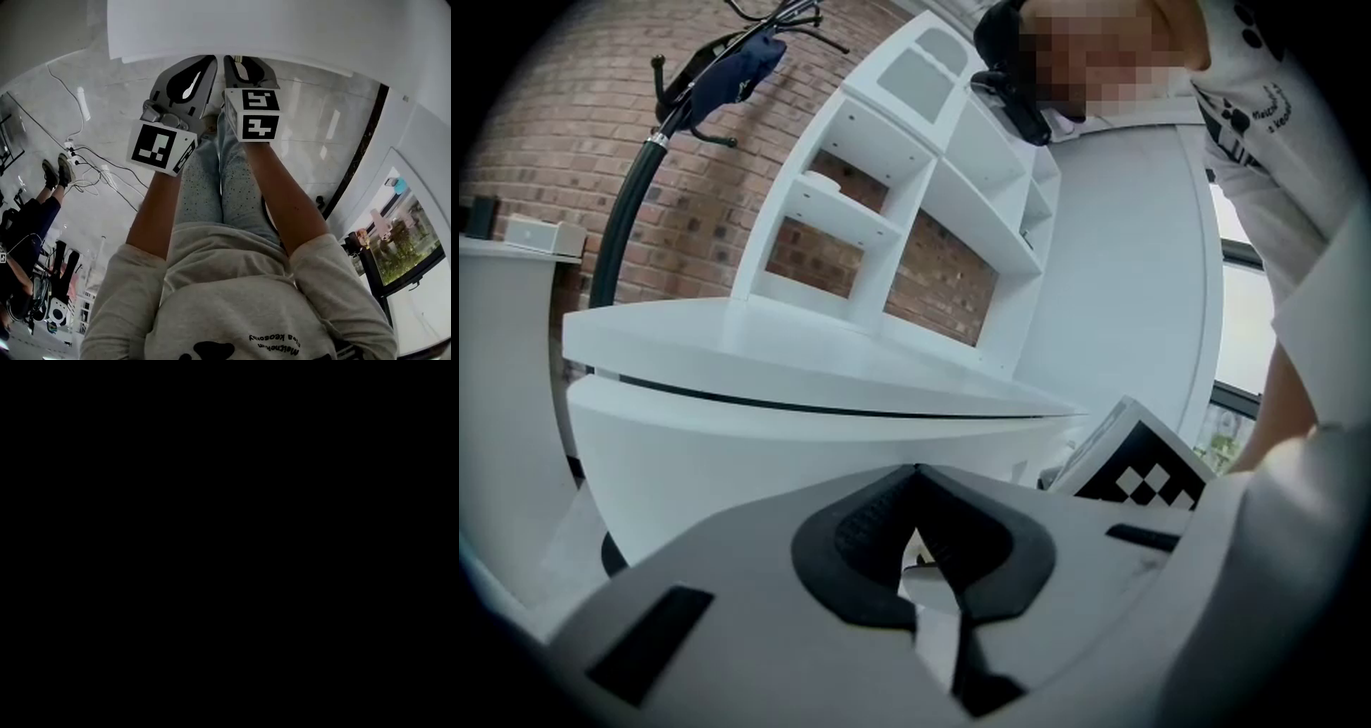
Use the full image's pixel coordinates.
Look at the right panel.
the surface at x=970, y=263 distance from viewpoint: 1050 mm
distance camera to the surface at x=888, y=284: 482 mm
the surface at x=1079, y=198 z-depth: 1034 mm
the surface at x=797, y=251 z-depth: 603 mm
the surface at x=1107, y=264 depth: 920 mm
